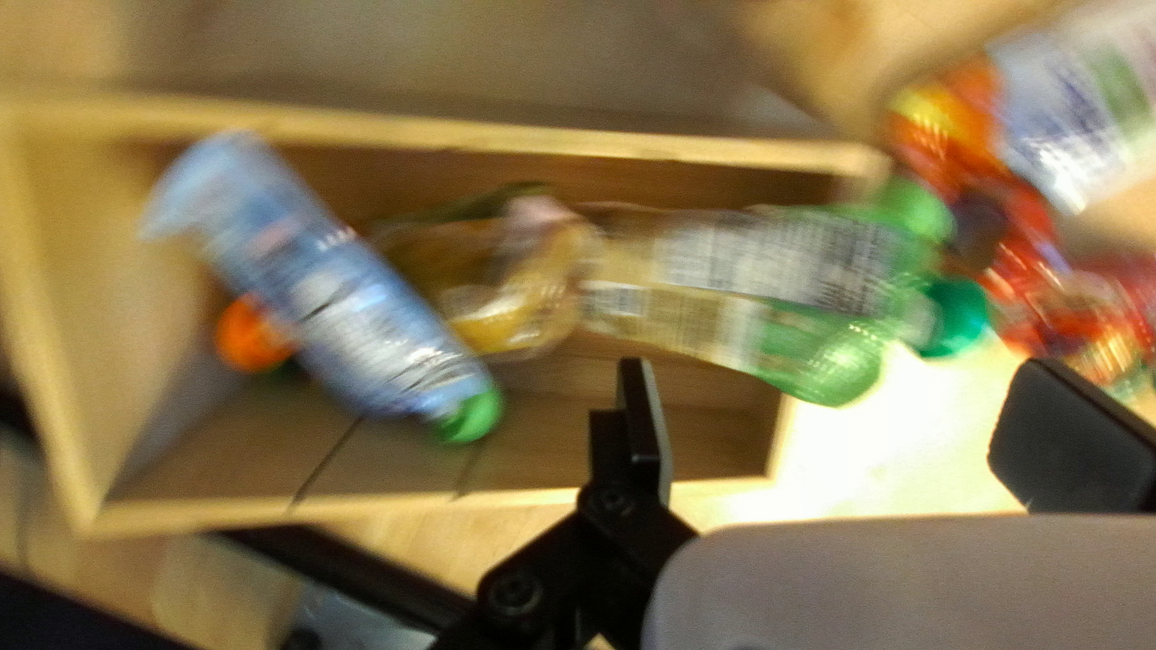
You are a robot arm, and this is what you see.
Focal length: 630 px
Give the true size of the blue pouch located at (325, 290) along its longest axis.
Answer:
About 153 mm, I think.
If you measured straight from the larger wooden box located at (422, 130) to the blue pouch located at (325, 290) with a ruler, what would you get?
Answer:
It comes to 66 mm.
